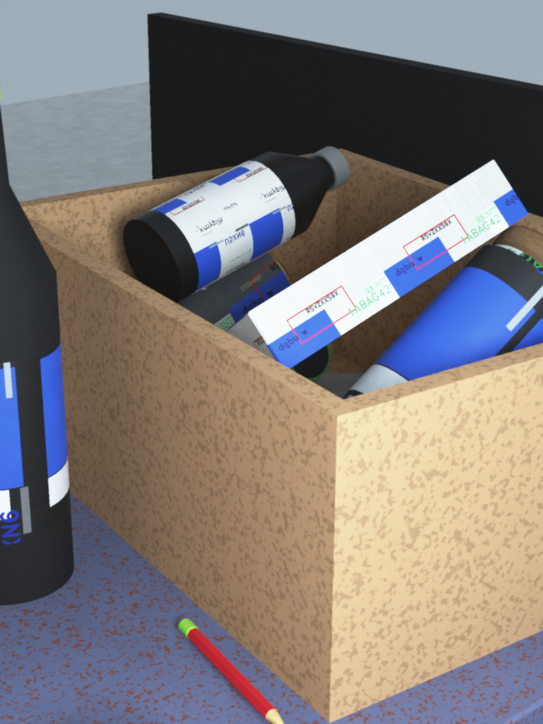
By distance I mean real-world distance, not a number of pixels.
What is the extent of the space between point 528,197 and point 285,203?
0.369 m

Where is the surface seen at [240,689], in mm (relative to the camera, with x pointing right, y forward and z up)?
(-16, 698, -169)

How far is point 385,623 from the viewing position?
68.0cm

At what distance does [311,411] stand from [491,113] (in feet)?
2.198

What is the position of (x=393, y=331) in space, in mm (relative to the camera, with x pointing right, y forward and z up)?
(94, 1047, 23)

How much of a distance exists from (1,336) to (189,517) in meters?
0.147

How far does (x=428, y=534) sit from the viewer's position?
676 mm

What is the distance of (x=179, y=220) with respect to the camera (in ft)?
2.922

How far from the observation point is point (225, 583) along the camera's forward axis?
74.4 centimetres

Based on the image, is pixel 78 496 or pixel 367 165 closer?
pixel 78 496

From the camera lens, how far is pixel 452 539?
68.8 centimetres

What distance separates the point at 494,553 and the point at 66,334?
308mm

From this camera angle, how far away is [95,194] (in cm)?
94.9

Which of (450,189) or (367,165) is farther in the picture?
(367,165)

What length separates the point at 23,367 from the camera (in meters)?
0.728

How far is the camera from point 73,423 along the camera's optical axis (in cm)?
87.4

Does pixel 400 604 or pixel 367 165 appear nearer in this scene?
pixel 400 604

